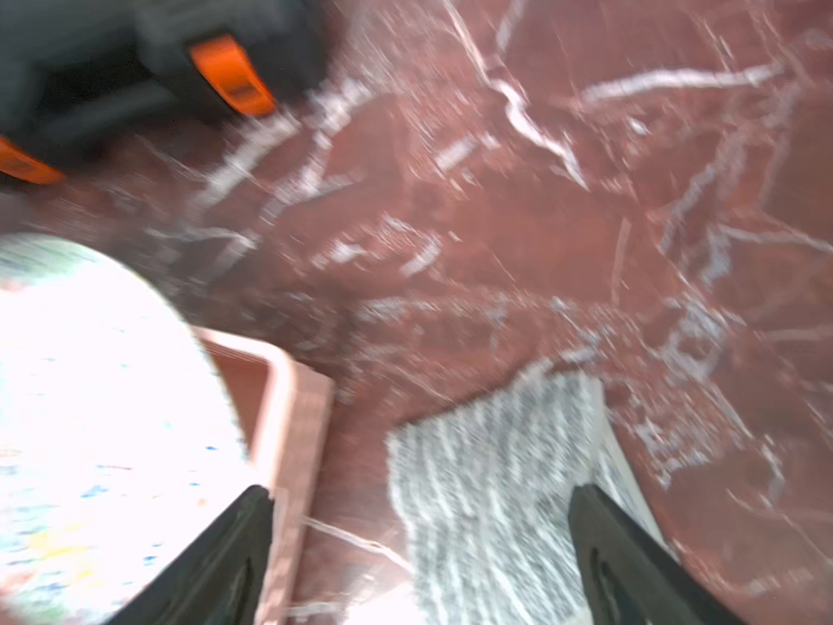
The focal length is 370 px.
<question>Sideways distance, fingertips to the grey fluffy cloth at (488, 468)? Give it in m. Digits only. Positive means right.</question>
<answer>0.036</answer>
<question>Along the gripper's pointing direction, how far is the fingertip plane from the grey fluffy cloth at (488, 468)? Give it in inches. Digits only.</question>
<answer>3.0</answer>
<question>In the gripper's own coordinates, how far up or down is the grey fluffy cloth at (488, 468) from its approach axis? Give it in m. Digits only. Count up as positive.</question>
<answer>-0.079</answer>
